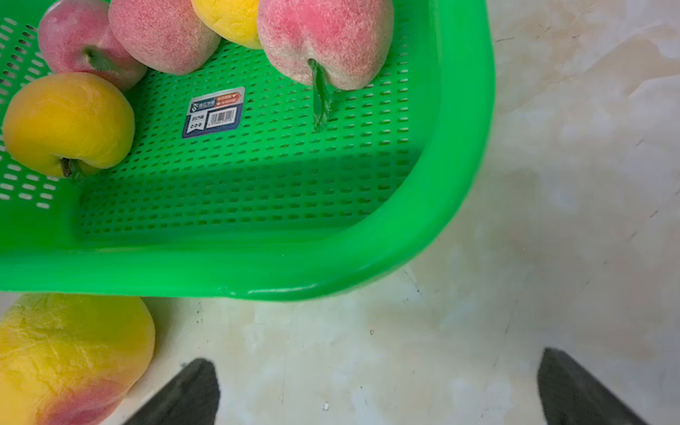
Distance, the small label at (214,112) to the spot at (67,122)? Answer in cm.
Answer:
9.7 cm.
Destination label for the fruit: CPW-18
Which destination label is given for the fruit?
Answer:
The destination label for the fruit is CPW-18.
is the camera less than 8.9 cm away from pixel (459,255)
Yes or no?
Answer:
No.
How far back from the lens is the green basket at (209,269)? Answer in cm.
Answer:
13.4 cm.
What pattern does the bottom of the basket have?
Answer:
Rows of small holes
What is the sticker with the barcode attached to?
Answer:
The green basket
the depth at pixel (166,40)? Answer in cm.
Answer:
26.0 cm.
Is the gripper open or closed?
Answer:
The gripper is open.
